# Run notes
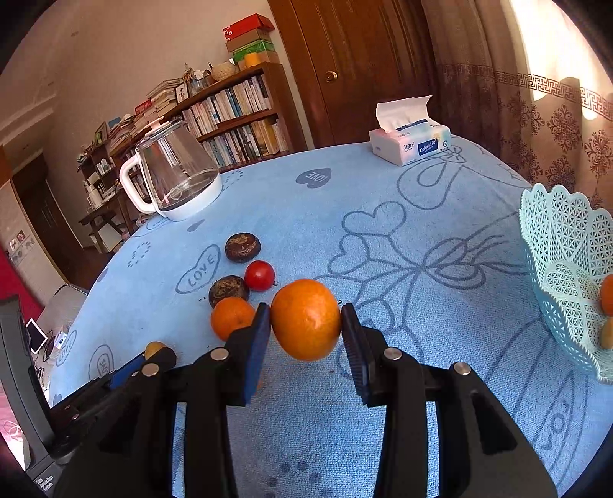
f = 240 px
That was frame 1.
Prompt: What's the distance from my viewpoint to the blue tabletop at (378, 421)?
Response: 11.2 cm

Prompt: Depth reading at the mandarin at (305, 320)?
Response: 10.5 cm

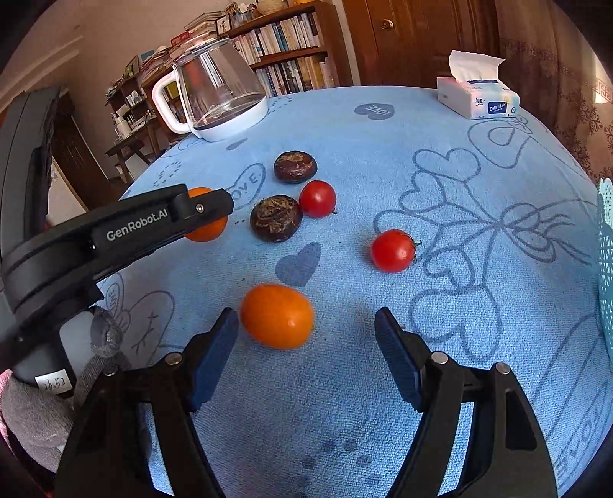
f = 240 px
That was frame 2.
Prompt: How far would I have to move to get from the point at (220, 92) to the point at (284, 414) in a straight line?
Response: 43.8 cm

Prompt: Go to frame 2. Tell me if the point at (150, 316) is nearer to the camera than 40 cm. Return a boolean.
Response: true

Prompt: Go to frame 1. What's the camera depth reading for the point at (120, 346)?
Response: 20.7 cm

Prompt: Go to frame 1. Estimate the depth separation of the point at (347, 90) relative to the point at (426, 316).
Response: 91.8 cm

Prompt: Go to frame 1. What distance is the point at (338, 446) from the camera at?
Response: 10.6 cm

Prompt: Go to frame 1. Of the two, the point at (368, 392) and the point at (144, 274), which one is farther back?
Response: the point at (144, 274)

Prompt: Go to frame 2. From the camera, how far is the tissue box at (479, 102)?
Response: 21.3 cm

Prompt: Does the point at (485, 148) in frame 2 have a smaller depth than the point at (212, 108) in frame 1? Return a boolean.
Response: true

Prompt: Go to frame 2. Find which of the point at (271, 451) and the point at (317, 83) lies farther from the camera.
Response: the point at (317, 83)

